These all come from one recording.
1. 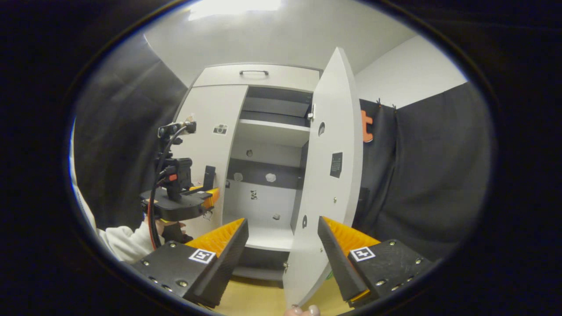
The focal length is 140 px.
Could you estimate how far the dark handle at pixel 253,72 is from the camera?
456 millimeters.
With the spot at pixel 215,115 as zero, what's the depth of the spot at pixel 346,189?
-261 millimeters.
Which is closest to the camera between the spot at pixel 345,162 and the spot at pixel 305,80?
The spot at pixel 345,162.
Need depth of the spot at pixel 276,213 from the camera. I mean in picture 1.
691 millimeters.
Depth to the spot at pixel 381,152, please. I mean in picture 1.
823 millimeters.
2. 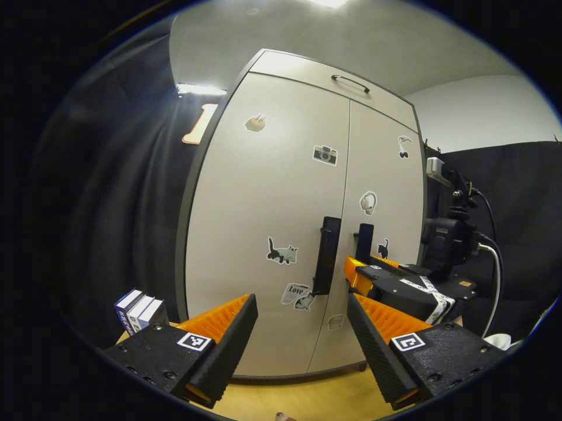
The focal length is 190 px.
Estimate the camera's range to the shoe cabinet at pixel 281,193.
300 millimeters.
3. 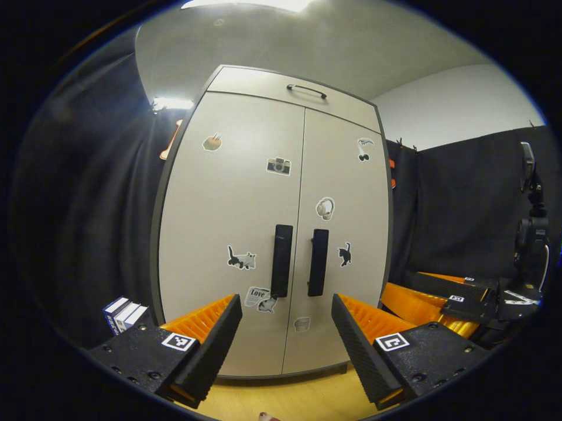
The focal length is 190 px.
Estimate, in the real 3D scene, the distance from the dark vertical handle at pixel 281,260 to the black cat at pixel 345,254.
152 millimeters.
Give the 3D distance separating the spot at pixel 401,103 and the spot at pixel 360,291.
1929 millimeters.
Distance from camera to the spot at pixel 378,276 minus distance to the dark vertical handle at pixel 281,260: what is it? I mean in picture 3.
88 millimeters.
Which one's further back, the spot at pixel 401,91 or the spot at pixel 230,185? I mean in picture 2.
The spot at pixel 401,91.
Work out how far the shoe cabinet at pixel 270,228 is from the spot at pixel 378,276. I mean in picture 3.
302 millimeters.
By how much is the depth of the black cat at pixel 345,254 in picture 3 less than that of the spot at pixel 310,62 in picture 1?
1210 millimeters.
